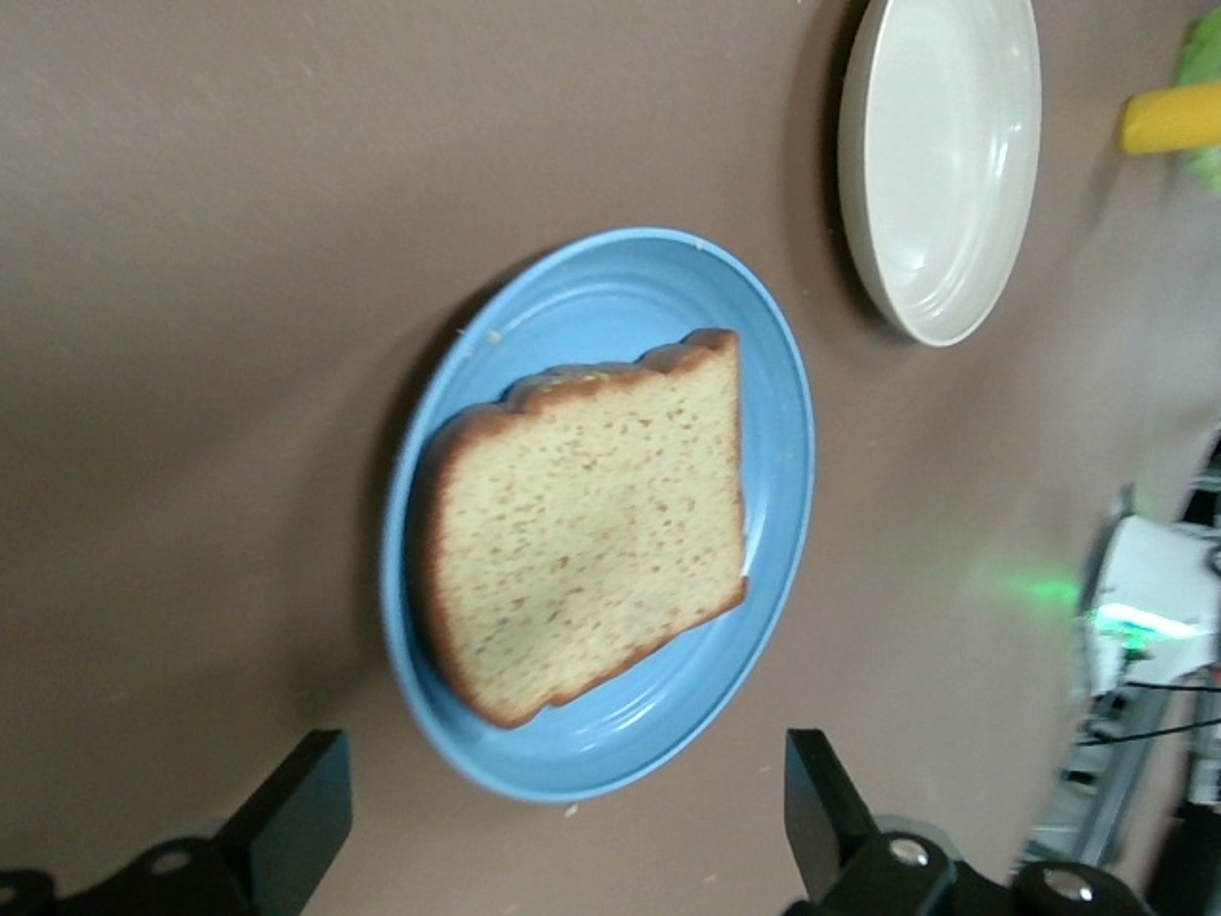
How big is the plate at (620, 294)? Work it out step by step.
Actual size ≈ 19.9 cm
Edge pixels: (504, 792), (689, 235)
Apparent size = √((689 − 504)² + (792 − 235)²) = 587 px
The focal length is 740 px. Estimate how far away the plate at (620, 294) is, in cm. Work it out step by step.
Depth = focal length × actual size / apparent size = 740 × 19.9 / 587 = 25.1 cm
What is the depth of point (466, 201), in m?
0.221
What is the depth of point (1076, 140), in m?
0.548
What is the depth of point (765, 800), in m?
0.405
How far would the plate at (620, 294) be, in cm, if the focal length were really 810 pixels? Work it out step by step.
Depth = focal length × actual size / apparent size = 810 × 19.9 / 587 = 27.5 cm
